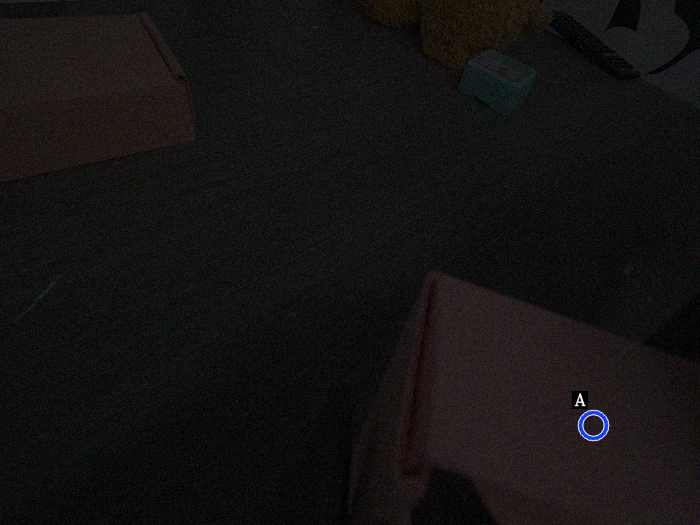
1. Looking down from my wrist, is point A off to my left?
No.
